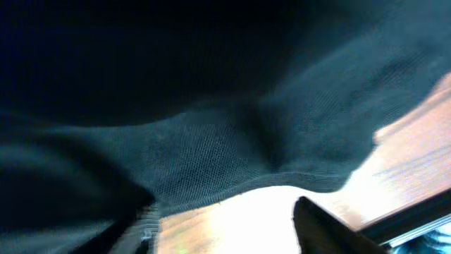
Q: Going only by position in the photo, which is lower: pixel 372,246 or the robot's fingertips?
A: Pixel 372,246 is lower in the photo.
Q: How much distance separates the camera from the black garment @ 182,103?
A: 7.2 centimeters.
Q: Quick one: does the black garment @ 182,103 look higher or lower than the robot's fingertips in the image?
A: In the image, the black garment @ 182,103 appears higher than the robot's fingertips.
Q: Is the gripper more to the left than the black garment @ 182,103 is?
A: no
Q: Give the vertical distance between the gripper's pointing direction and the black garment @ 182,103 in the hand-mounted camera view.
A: Should be 4.7 centimeters up.
